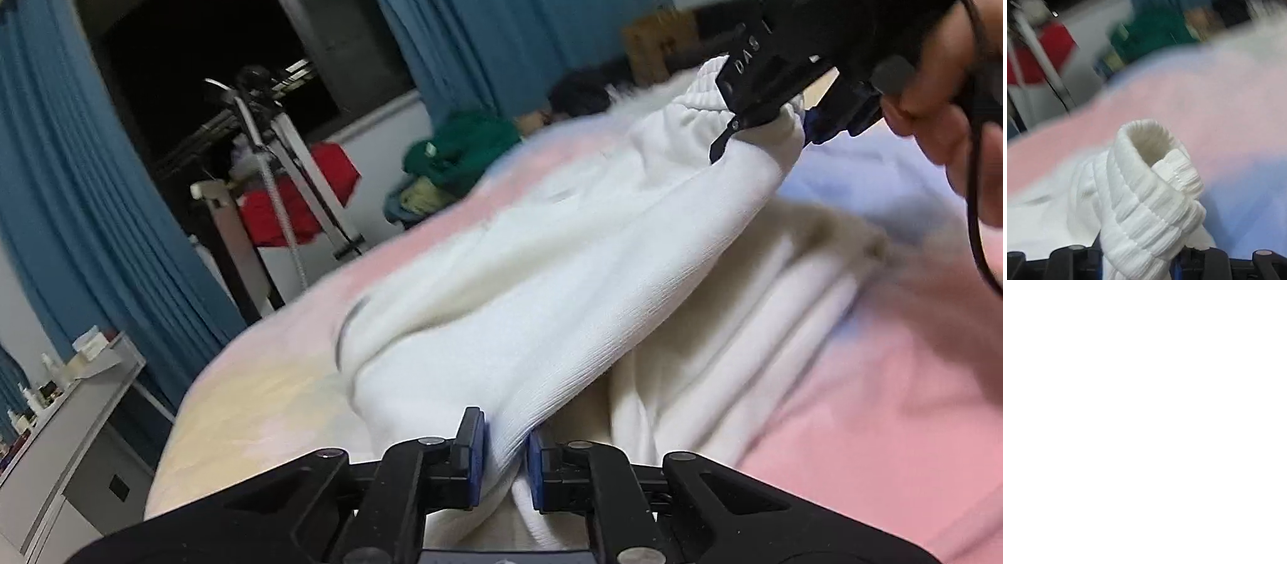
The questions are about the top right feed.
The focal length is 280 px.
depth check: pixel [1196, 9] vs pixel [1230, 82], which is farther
pixel [1196, 9]

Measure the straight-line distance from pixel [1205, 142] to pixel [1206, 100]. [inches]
3.7 inches

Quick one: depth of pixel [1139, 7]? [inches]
59.3 inches

